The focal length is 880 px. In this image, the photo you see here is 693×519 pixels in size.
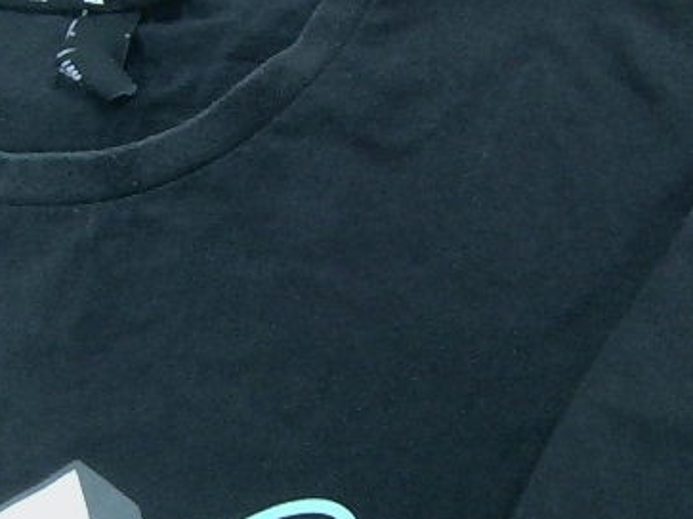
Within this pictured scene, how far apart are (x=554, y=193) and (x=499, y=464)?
0.250 feet

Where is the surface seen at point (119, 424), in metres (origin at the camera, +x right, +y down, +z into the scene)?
(-0.061, 0.045, 0.240)

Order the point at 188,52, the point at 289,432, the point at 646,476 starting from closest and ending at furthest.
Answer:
the point at 646,476 < the point at 289,432 < the point at 188,52

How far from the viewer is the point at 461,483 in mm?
221

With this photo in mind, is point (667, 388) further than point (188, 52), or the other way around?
point (188, 52)

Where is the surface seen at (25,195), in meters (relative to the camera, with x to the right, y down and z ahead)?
(-0.096, -0.019, 0.264)

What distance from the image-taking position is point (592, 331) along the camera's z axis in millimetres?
229

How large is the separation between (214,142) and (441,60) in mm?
72

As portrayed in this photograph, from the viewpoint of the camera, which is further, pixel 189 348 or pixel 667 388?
pixel 189 348

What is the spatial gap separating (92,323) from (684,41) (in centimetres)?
18.9

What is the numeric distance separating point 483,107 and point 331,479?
0.114 meters

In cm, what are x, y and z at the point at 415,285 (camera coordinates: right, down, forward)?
(1.9, 0.7, 24.2)

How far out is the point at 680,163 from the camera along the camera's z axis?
242mm

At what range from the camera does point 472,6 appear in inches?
10.59

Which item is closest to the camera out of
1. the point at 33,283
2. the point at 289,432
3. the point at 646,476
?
the point at 646,476

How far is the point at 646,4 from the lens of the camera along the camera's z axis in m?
0.261

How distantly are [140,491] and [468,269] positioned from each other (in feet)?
0.345

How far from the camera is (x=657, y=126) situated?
24.8 centimetres

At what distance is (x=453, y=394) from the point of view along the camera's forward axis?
23.0 cm

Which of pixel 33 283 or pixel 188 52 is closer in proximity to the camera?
pixel 33 283

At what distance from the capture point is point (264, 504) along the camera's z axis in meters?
0.228

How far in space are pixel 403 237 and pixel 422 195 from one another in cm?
1.4

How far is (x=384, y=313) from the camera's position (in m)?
0.240
